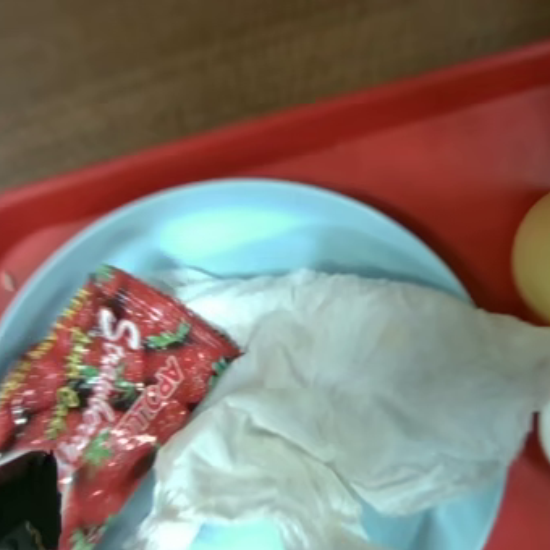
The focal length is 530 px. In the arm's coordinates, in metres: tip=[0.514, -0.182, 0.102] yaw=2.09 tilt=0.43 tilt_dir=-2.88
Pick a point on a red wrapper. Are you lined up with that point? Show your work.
Red wrapper: pixel (97, 397)
Going straight down, the gripper lands at: (285, 377)
Error right in the image ≈ -0.063 m
Error up in the image ≈ -0.005 m
Image right, in the arm's axes = (cos(yaw), sin(yaw)) = (cos(2.09), sin(2.09)) = (-0.496, 0.868)
Image up, in the arm's axes = (-sin(yaw), cos(yaw)) = (-0.868, -0.496)
Move = error right × image right + error up × image up = -0.063 × (-0.496, 0.868) + (-0.005) × (-0.868, -0.496) = (0.036, -0.052) m
Goal = tip + move = (0.514, -0.182) + (0.036, -0.052) = (0.550, -0.234) m
Length of the move = √(0.036² + (-0.052)²) = 0.063 m
Lined up (within 0.02 m)? 0.063 ≥ 0.02, so no
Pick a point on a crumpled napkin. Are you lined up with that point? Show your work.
Crumpled napkin: pixel (364, 405)
Going straight down, the gripper lands at: (285, 377)
Error right in the image ≈ 0.027 m
Error up in the image ≈ -0.009 m
Image right, in the arm's axes = (cos(yaw), sin(yaw)) = (cos(2.09), sin(2.09)) = (-0.496, 0.868)
Image up, in the arm's axes = (-sin(yaw), cos(yaw)) = (-0.868, -0.496)
Move = error right × image right + error up × image up = 0.027 × (-0.496, 0.868) + (-0.009) × (-0.868, -0.496) = (-0.006, 0.028) m
Goal = tip + move = (0.514, -0.182) + (-0.006, 0.028) = (0.508, -0.154) m
Length of the move = √((-0.006)² + 0.028²) = 0.029 m
Lined up (within 0.02 m)? 0.029 ≥ 0.02, so no
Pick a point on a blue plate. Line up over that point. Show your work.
Blue plate: pixel (219, 227)
Going straight down, the gripper lands at: (285, 377)
Error right in the image ≈ -0.024 m
Error up in the image ≈ 0.053 m
Image right, in the arm's axes = (cos(yaw), sin(yaw)) = (cos(2.09), sin(2.09)) = (-0.496, 0.868)
Image up, in the arm's axes = (-sin(yaw), cos(yaw)) = (-0.868, -0.496)
Move = error right × image right + error up × image up = -0.024 × (-0.496, 0.868) + 0.053 × (-0.868, -0.496) = (-0.034, -0.047) m
Goal = tip + move = (0.514, -0.182) + (-0.034, -0.047) = (0.480, -0.229) m
Length of the move = √((-0.034)² + (-0.047)²) = 0.058 m
Lined up before the move (within 0.02 m)? 0.058 ≥ 0.02, so no
